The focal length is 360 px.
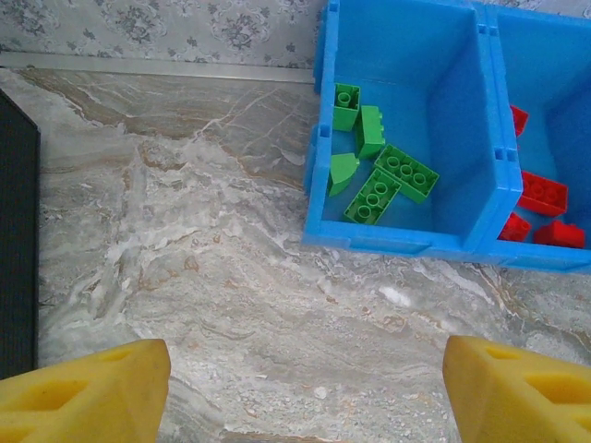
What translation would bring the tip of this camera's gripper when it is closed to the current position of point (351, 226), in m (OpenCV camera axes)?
(0.043, -0.031, 0.224)

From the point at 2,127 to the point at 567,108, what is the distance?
0.573 meters

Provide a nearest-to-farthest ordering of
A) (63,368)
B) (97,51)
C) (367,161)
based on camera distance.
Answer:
(63,368) → (367,161) → (97,51)

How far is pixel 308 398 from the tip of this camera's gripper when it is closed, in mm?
254

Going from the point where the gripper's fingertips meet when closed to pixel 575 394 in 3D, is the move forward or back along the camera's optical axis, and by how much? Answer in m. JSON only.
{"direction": "back", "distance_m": 0.025}

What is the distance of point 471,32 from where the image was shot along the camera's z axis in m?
0.344

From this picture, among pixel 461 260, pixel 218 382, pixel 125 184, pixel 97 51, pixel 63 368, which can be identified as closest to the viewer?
pixel 63 368

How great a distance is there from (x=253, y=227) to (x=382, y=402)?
0.664ft

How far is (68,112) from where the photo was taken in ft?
1.290

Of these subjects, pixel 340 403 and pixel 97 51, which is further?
pixel 97 51

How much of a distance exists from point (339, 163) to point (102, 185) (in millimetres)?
241

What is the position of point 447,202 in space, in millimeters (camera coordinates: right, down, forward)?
(144, -19, 352)

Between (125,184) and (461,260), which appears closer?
(461,260)

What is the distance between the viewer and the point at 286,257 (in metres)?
0.359

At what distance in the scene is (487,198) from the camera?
28.8 centimetres

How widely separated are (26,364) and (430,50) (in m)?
0.475

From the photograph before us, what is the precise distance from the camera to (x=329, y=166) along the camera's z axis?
10.71 inches

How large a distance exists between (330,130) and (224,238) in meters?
0.153

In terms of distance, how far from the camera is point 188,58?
1.470 feet

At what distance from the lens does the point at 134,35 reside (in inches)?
16.28

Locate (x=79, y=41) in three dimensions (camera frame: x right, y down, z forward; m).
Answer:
(-0.259, -0.213, 0.421)

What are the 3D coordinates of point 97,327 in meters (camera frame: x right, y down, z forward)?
(-0.181, 0.094, 0.321)

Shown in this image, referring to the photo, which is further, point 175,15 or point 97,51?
point 97,51

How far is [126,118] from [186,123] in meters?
0.067

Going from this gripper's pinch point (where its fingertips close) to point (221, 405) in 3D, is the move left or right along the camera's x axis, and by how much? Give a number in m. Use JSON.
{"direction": "left", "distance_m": 0.069}

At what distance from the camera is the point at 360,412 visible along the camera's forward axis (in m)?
0.317

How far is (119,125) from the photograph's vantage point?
0.394 m
